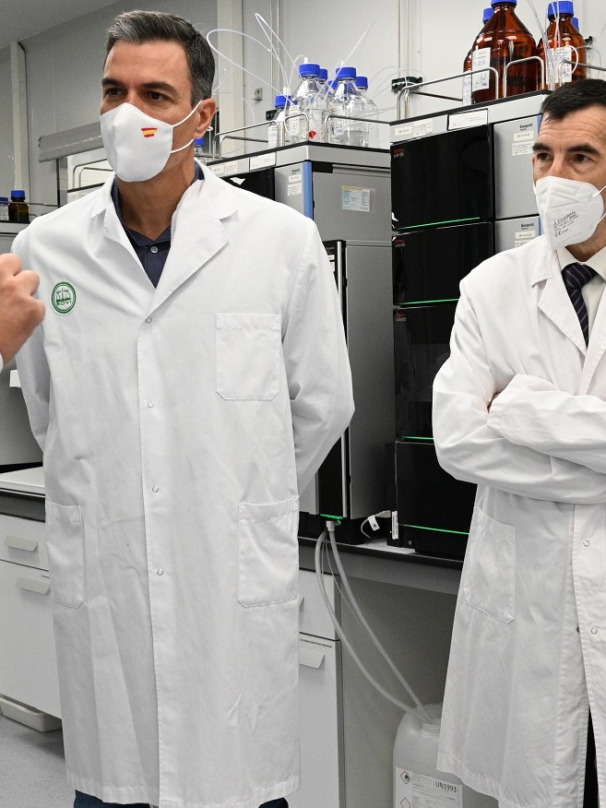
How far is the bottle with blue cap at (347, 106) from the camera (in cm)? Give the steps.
Opposite edges: (353, 66), (347, 144)
Physical size ≈ 19.9 cm
Size in the image = √((353 - 347)² + (144 - 66)²) = 78 px
Focal length ≈ 1120 px
Depth = focal length · physical size / size in the image = 1120 · 19.9 / 78 = 285.7 cm
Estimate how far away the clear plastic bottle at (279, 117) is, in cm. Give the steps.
Opposite edges: (280, 94), (276, 147)
Physical size ≈ 13.7 cm
Size in the image = √((280 - 276)² + (147 - 94)²) = 53 px
Depth = focal length · physical size / size in the image = 1120 · 13.7 / 53 = 289.5 cm
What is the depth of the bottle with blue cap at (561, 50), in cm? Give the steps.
Opposite edges: (560, 0), (566, 83)
Physical size ≈ 17.5 cm
Size in the image = √((566 - 560)² + (83 - 0)²) = 83 px
Depth = focal length · physical size / size in the image = 1120 · 17.5 / 83 = 236.1 cm
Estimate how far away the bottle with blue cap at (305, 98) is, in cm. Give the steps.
Opposite edges: (309, 62), (303, 141)
Physical size ≈ 20.0 cm
Size in the image = √((309 - 303)² + (141 - 62)²) = 79 px
Depth = focal length · physical size / size in the image = 1120 · 20.0 / 79 = 283.5 cm
